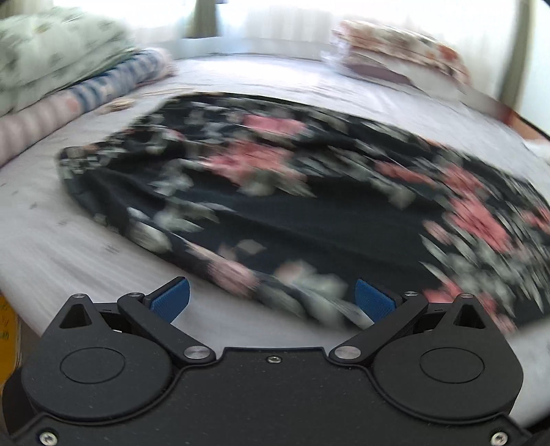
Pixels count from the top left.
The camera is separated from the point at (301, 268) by eighteen centimetres.
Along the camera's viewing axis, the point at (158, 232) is eighteen centimetres out.
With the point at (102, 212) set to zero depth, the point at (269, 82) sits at fifty-two centimetres.
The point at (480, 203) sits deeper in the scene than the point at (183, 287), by fifteen centimetres.
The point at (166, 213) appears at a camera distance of twenty-one centimetres.
